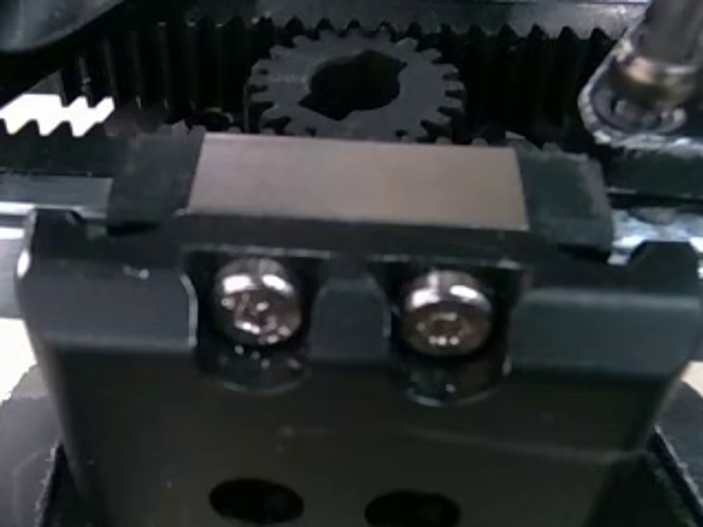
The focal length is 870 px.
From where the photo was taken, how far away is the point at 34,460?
0.205 ft

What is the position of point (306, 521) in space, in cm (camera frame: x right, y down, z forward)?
(-0.3, 1.8, 6.1)

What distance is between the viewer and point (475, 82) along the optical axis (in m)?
0.075

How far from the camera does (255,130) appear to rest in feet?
0.218

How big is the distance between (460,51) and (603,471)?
0.035m

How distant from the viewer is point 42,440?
0.064 m

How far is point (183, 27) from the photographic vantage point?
7.2cm

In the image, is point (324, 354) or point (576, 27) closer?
point (324, 354)

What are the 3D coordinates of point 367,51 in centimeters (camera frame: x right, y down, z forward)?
(0.1, -1.7, 7.0)

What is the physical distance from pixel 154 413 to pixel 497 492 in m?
0.023

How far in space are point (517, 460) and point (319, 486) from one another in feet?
0.043

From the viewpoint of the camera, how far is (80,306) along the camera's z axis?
50 mm

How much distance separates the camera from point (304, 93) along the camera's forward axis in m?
0.066

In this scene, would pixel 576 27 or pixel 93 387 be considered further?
pixel 576 27

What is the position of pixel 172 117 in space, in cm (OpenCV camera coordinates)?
(-1.5, -1.3, 7.5)

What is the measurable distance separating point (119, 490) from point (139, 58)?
35 millimetres

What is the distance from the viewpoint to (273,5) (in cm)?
7.4

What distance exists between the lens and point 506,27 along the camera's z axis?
0.241 ft

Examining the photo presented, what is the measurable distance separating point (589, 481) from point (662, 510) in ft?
0.041
